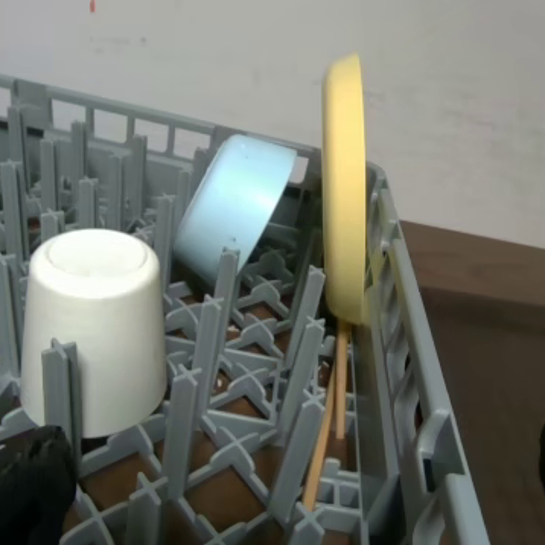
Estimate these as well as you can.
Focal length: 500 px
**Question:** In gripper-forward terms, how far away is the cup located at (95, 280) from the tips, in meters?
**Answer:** 0.119

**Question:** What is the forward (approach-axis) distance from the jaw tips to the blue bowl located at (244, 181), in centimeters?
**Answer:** 23.6

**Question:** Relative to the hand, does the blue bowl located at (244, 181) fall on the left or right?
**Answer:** left

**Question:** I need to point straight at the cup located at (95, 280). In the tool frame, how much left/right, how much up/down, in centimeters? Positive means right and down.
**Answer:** [-8.8, 2.4]

